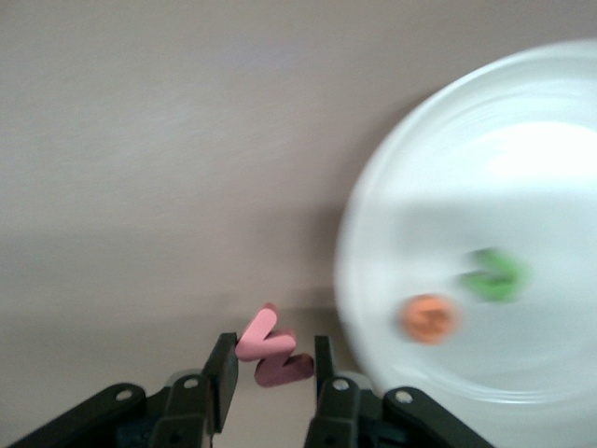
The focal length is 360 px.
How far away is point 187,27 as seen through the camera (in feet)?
0.616

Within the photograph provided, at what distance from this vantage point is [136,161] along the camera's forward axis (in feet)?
0.652

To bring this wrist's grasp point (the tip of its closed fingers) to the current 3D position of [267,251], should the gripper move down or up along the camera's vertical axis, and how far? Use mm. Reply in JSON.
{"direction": "up", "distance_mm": 45}

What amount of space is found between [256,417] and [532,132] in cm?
21.8

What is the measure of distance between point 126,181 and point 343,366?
0.530ft

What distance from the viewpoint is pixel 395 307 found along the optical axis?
194 mm

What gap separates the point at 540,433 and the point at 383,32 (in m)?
0.226

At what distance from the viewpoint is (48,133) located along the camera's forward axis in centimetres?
19.9

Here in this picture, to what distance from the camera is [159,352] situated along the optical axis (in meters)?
0.213

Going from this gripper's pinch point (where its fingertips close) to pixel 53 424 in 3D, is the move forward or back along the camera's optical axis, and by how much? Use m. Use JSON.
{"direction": "back", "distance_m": 0.065}

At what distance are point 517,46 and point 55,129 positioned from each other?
9.79 inches

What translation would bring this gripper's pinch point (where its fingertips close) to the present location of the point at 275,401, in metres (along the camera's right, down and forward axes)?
(-0.004, 0.045, 0.049)

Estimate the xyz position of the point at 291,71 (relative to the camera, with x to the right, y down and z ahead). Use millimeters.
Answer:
(-5, -80, 187)

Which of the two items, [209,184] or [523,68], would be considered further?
[209,184]

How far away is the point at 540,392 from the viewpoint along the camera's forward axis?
0.196m

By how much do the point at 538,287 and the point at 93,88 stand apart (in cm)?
26.3

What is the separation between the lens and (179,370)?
0.214 metres

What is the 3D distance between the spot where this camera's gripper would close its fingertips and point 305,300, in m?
0.045

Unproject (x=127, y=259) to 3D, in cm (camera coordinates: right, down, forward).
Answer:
(-10.0, 2.0, 20.7)

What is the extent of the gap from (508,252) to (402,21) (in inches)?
5.16

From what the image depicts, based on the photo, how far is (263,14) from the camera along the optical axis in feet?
0.606

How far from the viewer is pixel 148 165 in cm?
19.9

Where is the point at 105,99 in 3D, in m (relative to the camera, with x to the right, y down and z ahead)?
(-0.106, -0.069, 0.195)
